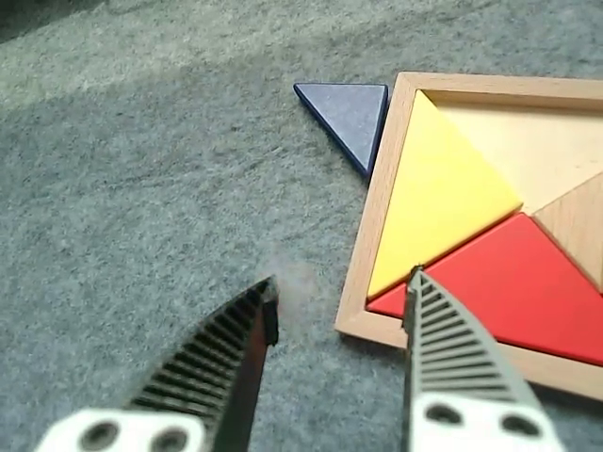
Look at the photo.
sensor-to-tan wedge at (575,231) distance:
0.149 m
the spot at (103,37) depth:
0.289 m
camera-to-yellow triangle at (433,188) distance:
0.169 m
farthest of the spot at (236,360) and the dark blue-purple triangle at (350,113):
The dark blue-purple triangle at (350,113)
